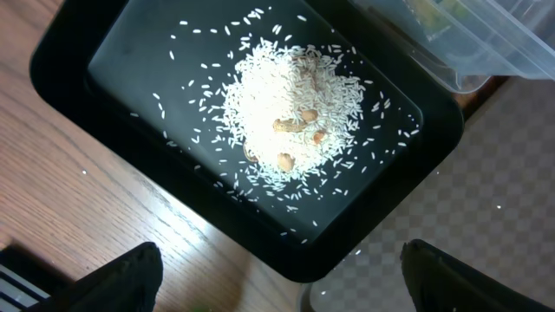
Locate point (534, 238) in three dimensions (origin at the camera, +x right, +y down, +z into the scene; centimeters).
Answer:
(24.0, 7.8, 26.3)

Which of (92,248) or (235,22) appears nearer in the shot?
(235,22)

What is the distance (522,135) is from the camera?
23.9cm

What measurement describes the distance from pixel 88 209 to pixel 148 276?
0.734ft

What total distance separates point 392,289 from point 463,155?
0.146 metres

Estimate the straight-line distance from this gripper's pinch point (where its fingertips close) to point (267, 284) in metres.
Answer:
0.210

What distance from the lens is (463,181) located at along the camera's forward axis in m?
0.250

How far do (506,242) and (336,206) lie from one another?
0.166 metres

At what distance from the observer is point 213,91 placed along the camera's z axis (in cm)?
23.3

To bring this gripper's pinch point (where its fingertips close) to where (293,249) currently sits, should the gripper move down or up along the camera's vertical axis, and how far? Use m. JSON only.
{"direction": "down", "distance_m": 0.053}

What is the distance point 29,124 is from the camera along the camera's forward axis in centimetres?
24.4

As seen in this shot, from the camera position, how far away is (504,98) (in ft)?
0.761

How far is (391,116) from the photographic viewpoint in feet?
0.778

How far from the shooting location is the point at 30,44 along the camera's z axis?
0.228m

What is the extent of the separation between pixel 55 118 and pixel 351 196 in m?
0.269

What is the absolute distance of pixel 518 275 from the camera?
0.272 meters

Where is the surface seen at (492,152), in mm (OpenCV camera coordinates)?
(185, -3, 243)

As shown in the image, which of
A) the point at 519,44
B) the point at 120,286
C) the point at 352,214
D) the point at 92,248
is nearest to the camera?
the point at 120,286

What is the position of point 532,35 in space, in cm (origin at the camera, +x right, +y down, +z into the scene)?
(11.6, -5.5, 12.8)

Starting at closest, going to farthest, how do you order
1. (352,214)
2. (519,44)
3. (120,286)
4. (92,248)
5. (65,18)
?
(120,286), (519,44), (65,18), (352,214), (92,248)

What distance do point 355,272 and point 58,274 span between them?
0.975 feet

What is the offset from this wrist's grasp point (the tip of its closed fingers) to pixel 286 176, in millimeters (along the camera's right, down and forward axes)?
(7, -16, 155)

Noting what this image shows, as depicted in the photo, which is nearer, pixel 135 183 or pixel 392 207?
pixel 392 207

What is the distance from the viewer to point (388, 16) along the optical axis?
20.9cm

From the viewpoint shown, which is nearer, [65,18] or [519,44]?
[519,44]

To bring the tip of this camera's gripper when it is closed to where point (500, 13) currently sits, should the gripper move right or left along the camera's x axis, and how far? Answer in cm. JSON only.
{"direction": "right", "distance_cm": 10.1}

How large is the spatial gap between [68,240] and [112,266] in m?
0.260
